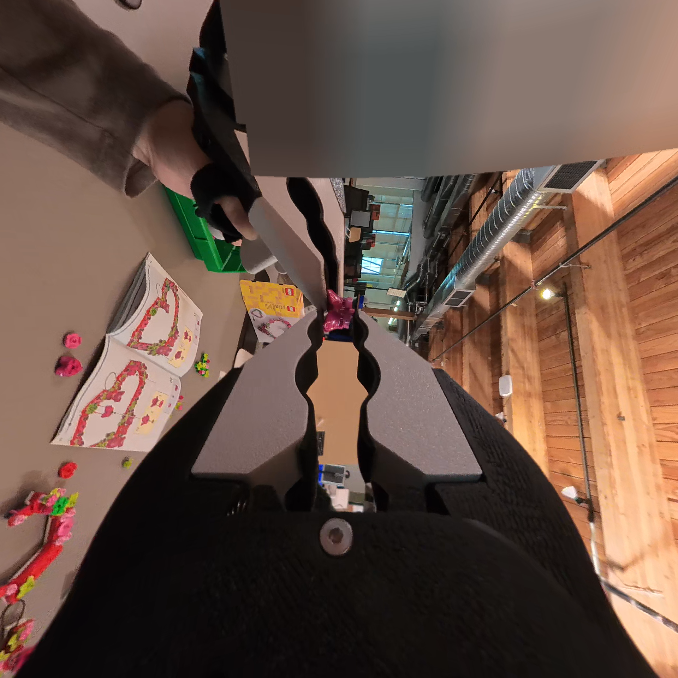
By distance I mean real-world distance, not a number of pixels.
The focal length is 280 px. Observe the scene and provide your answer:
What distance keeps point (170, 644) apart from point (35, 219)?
14.27 inches

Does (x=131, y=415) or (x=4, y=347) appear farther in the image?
(x=131, y=415)

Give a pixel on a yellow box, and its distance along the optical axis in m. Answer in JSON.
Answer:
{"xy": [271, 297], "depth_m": 0.711}

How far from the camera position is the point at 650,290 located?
2326 millimetres

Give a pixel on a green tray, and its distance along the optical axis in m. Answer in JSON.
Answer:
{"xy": [198, 227], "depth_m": 0.432}

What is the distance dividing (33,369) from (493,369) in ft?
17.658

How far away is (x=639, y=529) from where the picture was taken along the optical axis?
6.538 ft

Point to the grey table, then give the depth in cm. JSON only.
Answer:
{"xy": [55, 275], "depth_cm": 27.7}

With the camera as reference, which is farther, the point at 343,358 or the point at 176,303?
the point at 343,358

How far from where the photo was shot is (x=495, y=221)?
3.385m

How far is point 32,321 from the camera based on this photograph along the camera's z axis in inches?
10.30

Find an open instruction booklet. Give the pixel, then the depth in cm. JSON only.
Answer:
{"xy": [147, 359], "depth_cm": 41.0}

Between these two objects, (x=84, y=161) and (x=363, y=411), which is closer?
(x=363, y=411)

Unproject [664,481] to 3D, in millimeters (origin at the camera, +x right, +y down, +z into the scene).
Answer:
(2370, 1042, 2074)

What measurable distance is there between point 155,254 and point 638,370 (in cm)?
332.6

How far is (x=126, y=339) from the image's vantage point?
362mm

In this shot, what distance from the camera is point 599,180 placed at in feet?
9.443

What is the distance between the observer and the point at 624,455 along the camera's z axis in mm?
2131

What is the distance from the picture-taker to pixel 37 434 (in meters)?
0.276

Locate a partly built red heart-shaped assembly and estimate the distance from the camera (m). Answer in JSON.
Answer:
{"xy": [48, 557], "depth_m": 0.286}

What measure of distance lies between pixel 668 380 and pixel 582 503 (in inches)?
52.46

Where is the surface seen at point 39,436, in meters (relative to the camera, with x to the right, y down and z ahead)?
(-0.293, 0.095, 0.279)
